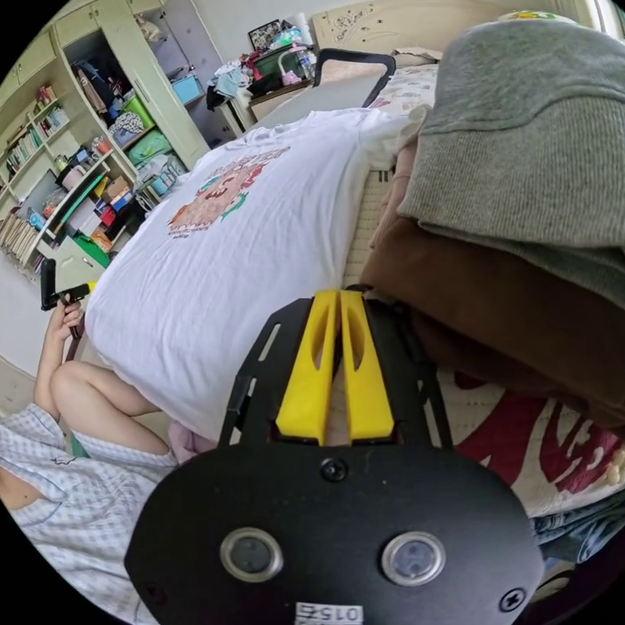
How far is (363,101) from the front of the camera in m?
0.455

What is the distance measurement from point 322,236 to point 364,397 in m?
0.177

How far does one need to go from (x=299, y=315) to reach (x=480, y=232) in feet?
0.313

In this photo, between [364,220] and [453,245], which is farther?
[364,220]

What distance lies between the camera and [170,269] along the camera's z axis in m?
0.289

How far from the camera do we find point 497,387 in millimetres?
107

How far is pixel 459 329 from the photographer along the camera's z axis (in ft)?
0.332

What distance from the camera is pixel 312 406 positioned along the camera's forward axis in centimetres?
6.7

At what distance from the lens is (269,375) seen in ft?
0.252

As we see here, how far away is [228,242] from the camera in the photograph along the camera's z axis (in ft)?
0.860

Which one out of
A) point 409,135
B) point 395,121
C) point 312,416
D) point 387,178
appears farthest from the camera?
point 395,121

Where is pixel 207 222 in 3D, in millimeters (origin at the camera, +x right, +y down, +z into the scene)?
(-170, -139, 321)

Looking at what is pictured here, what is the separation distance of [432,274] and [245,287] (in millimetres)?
163

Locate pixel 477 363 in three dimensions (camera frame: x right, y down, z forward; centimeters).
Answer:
(9.2, 3.0, 10.4)

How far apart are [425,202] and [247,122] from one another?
7.809ft

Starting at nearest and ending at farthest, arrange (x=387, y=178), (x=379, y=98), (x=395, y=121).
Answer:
(x=387, y=178), (x=395, y=121), (x=379, y=98)

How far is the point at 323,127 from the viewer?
14.66 inches

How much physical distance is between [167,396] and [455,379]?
254 mm

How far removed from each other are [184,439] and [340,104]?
1022 millimetres

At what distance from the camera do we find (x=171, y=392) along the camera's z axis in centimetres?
19.3

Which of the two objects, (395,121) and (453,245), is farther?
(395,121)

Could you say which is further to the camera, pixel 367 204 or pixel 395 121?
pixel 395 121

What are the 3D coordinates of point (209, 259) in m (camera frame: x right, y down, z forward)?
(-0.129, -0.063, 0.260)
